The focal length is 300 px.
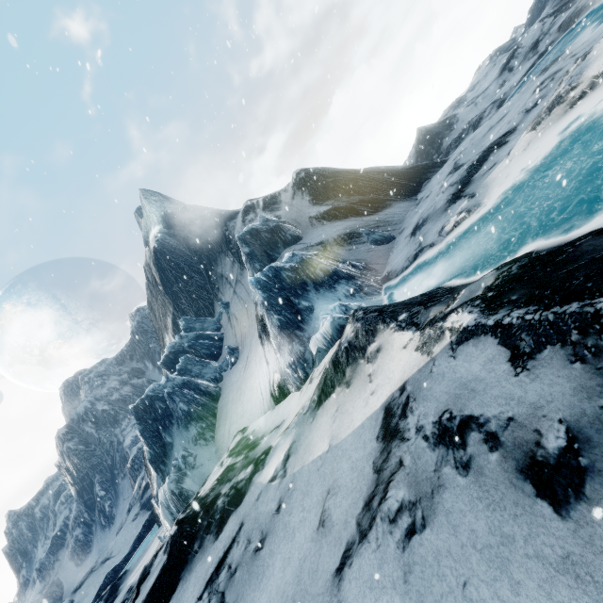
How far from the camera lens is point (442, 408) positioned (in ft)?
13.4

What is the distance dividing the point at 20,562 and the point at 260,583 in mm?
100357

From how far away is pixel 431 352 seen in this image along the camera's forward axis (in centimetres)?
531

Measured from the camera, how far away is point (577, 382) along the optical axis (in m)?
2.76

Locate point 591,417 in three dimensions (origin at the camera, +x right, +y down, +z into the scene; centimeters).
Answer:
(243, 98, 253)

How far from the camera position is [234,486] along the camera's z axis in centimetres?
1005

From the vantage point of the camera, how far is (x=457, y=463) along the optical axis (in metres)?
3.45

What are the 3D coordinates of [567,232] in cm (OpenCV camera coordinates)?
(522, -136, 591)

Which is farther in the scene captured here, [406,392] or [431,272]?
[431,272]

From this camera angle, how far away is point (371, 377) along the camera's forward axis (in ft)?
23.9

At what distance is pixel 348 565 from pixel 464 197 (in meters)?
13.1

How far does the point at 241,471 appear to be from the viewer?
10883 mm

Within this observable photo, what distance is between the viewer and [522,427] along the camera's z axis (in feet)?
9.83

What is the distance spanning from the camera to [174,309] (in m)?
37.8

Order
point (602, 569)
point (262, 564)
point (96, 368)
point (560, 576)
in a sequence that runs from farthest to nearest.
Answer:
point (96, 368) > point (262, 564) > point (560, 576) > point (602, 569)

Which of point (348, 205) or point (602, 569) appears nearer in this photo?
point (602, 569)

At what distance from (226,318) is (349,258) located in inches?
682

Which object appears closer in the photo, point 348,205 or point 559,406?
point 559,406

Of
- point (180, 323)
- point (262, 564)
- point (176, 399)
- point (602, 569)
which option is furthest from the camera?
point (180, 323)

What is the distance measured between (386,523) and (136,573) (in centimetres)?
2288

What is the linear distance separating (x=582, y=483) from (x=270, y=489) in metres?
7.54

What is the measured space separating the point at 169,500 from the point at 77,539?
5240 cm

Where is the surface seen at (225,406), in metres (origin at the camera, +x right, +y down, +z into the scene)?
(-5.31, 7.36, 21.12)
